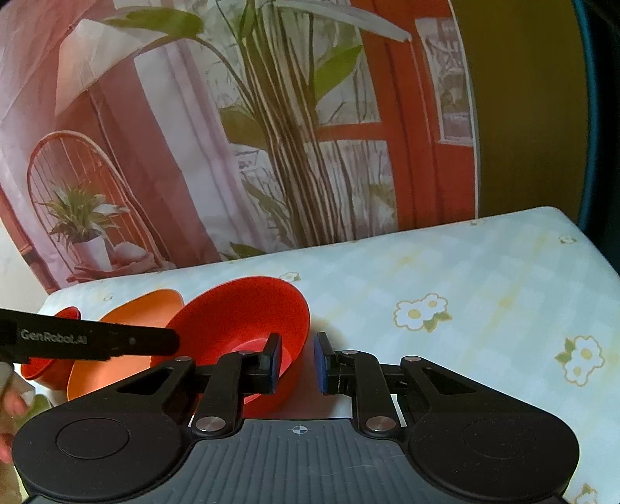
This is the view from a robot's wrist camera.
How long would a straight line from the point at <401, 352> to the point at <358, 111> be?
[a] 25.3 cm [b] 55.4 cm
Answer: [a] 25.3 cm
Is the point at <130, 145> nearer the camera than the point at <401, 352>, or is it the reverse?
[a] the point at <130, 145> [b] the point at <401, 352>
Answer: [b] the point at <401, 352>
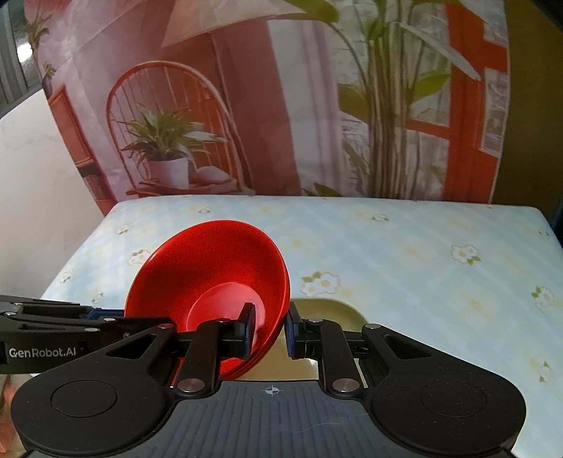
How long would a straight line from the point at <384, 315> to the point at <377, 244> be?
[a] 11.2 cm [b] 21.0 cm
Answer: [a] 11.2 cm
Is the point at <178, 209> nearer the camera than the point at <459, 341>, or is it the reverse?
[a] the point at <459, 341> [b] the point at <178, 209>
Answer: [a] the point at <459, 341>
